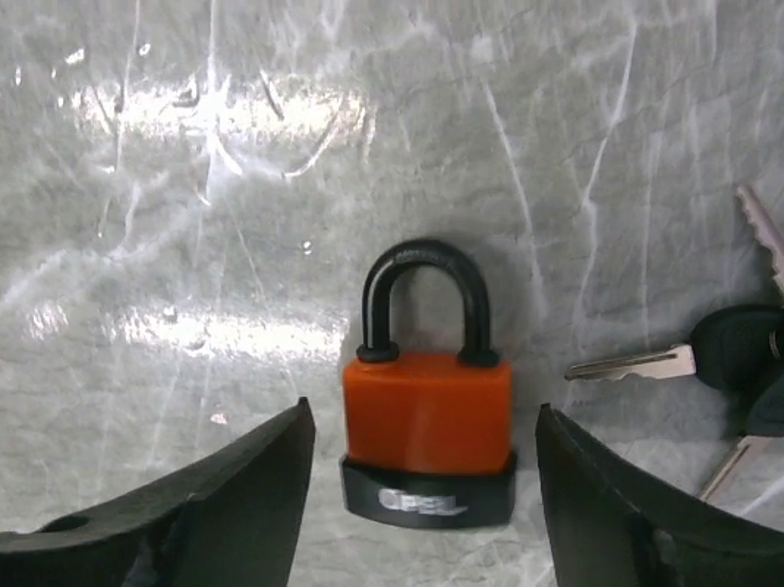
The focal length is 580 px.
Sanity check: how long is the padlock at x=430, y=460 really? -> 7.3 cm
How wide must the gripper open to fit around the padlock at x=430, y=460? -> 4.2 cm
From the camera, how far is the key at x=727, y=350? -> 13.8 cm
